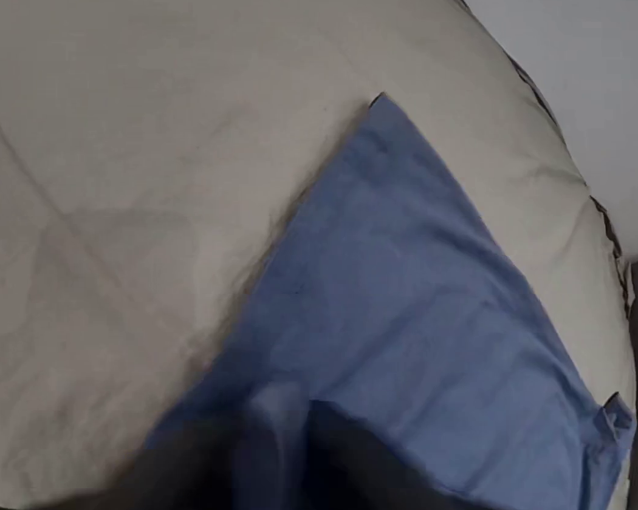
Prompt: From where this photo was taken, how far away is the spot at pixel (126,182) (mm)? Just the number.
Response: 110

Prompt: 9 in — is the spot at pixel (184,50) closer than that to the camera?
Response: yes

